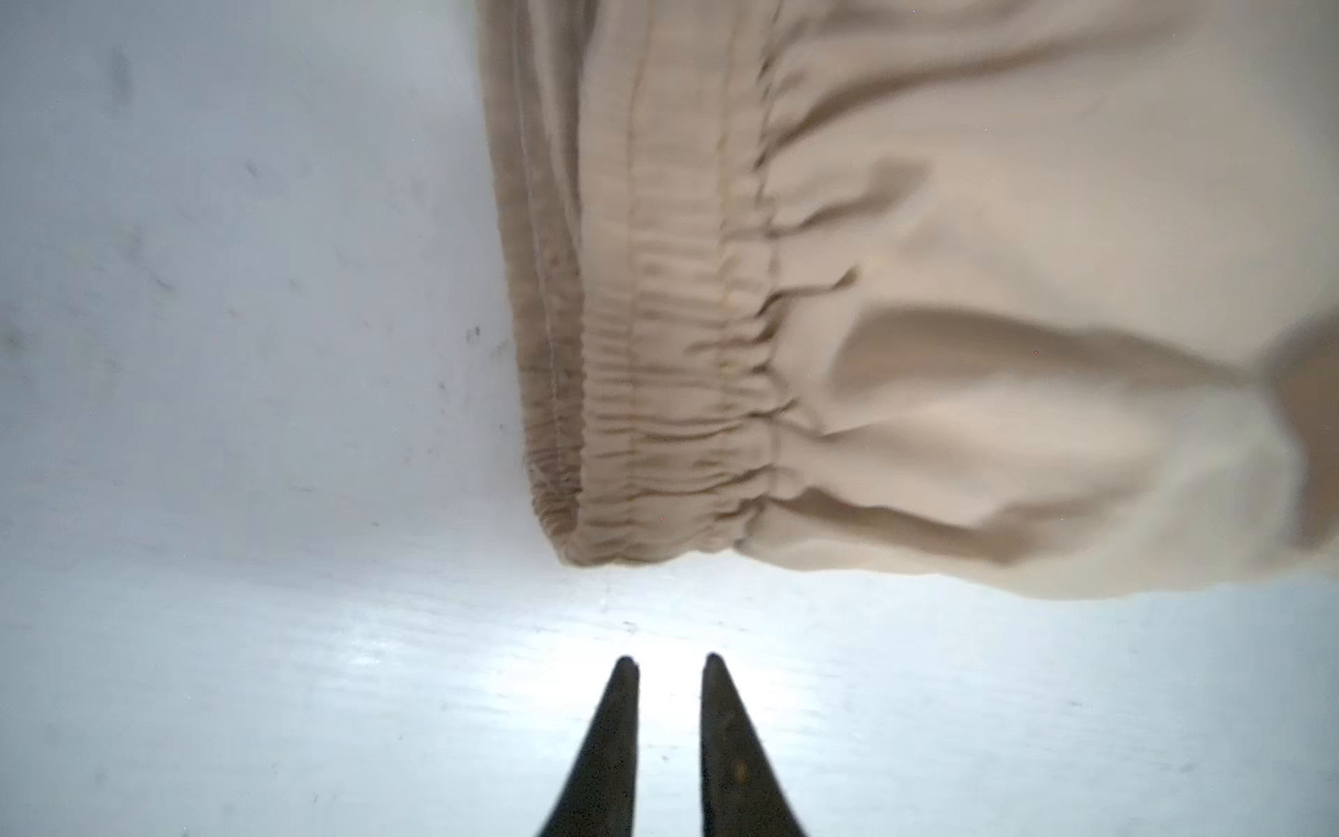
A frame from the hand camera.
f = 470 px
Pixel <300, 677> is 0 centimetres above the table.
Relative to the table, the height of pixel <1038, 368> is 3 centimetres.
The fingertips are 5 centimetres off the table.
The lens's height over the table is 14 centimetres.
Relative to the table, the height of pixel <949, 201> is 3 centimetres.
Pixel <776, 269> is 4 centimetres above the table.
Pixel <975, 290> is 3 centimetres above the table.
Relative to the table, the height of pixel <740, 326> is 4 centimetres.
